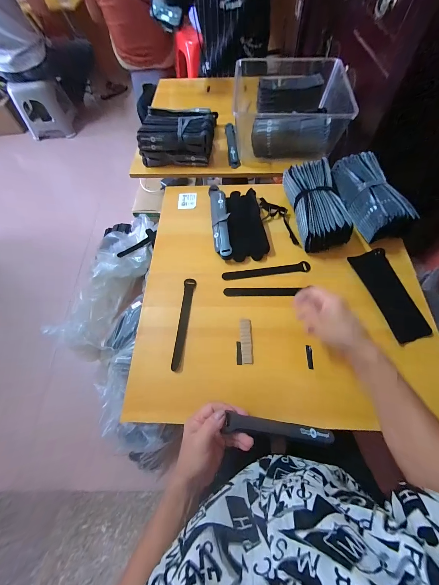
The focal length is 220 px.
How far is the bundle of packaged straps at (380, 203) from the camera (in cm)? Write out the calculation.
Edge pixels: (340, 159), (398, 236)
True span ≈ 22.6 cm
Span in the image = √((398 - 340)² + (236 - 159)²) = 96 px
Distance = focal length · true span / span in the image = 220 · 22.6 / 96 = 51.8 cm
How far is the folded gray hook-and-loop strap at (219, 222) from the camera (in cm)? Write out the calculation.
Edge pixels: (216, 186), (223, 259)
True span ≈ 18.3 cm
Span in the image = √((223 - 216)² + (259 - 186)²) = 73 px
Distance = focal length · true span / span in the image = 220 · 18.3 / 73 = 55.2 cm
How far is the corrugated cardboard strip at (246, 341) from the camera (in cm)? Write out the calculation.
Edge pixels: (244, 318), (247, 364)
True span ≈ 9.3 cm
Span in the image = √((247 - 244)² + (364 - 318)²) = 46 px
Distance = focal length · true span / span in the image = 220 · 9.3 / 46 = 44.5 cm
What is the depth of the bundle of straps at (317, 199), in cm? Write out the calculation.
Edge pixels: (304, 162), (331, 247)
True span ≈ 20.7 cm
Span in the image = √((331 - 304)² + (247 - 162)²) = 89 px
Distance = focal length · true span / span in the image = 220 · 20.7 / 89 = 51.2 cm
